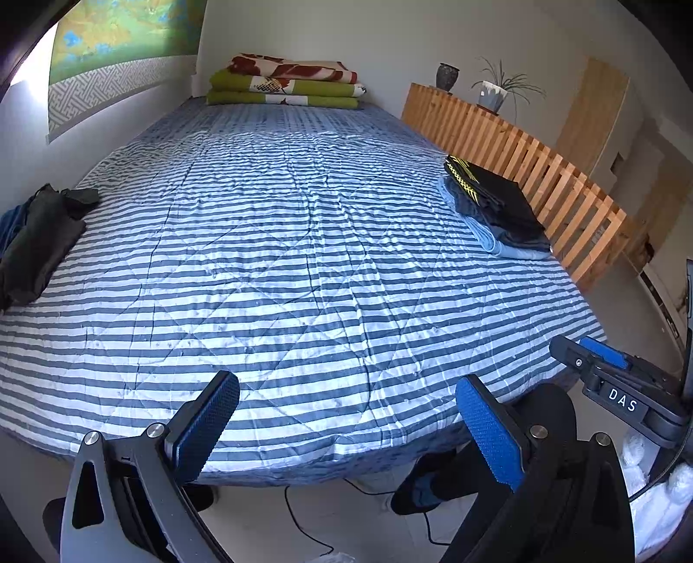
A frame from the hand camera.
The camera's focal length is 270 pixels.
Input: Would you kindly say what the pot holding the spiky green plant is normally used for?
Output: It is normally used for holding and growing a plant.
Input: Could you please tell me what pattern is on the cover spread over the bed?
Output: The cover has a pattern of blue and white stripes.
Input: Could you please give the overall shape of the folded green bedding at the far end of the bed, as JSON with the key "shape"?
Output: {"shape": "rectangular"}
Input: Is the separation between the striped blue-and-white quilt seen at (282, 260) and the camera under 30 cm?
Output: Nope.
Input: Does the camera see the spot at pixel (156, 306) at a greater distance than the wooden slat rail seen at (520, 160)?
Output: Nope.
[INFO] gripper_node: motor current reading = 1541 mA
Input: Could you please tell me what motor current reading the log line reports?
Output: The log line reports a motor current reading of 1541 mA.
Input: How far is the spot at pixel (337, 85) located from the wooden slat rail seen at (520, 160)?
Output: They're about 106.1 cm apart.
